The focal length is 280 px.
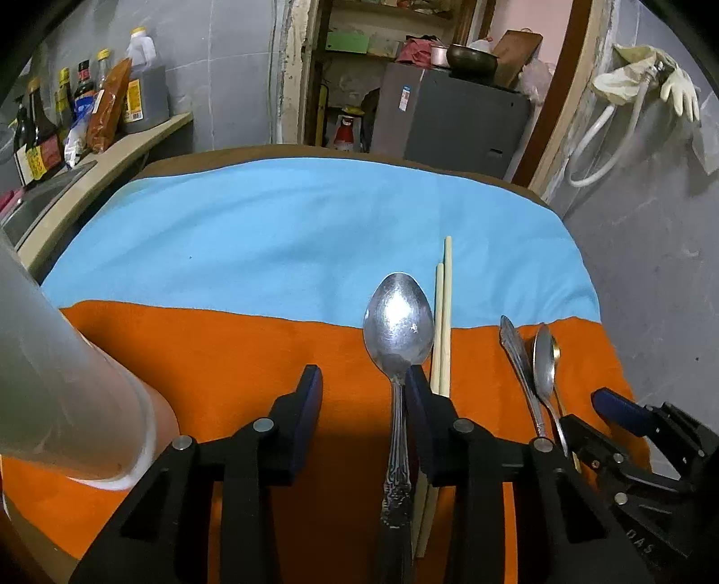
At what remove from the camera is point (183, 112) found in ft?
1.341

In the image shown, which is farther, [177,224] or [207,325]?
[177,224]

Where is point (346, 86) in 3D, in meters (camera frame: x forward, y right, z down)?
(1.319, -0.090, -1.346)

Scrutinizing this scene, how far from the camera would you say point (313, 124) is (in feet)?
4.034

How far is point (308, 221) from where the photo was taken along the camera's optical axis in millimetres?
170

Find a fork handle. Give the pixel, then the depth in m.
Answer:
[517,355], 0.146 m

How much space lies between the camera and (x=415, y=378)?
0.354 feet

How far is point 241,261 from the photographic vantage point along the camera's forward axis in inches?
5.76

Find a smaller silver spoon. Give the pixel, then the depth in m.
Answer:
(544,360), 0.136 m

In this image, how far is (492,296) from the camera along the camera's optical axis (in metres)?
0.172

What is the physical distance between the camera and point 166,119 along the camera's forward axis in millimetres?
371

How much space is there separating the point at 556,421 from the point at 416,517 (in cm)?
10.2

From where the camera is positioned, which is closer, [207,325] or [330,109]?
[207,325]

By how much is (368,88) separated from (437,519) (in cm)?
190.2

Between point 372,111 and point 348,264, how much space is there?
1455 mm

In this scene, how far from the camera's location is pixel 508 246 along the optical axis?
199 millimetres

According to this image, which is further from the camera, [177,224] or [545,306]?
[545,306]

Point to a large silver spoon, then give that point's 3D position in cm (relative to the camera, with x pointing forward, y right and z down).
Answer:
(398,321), at (13.6, 1.8, 0.9)

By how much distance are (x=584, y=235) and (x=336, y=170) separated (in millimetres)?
810

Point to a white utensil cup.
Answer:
(59, 391)

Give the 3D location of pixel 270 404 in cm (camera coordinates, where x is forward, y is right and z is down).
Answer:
(11.0, -3.9, 4.4)
